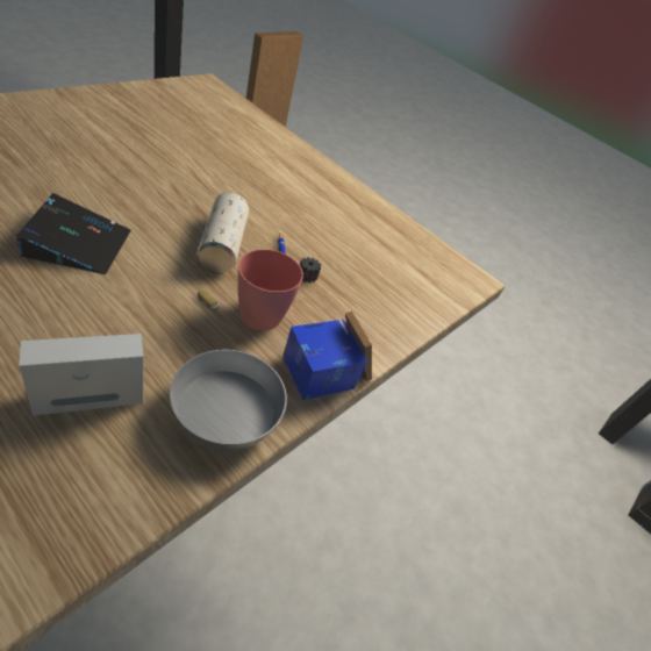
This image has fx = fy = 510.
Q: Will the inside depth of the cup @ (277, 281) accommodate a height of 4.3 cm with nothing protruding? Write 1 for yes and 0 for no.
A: 1
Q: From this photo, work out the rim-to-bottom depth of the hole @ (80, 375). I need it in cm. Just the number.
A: 0.3
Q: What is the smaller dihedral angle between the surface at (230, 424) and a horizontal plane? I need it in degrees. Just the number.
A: 0
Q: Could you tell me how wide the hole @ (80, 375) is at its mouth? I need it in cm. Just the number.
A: 1.4
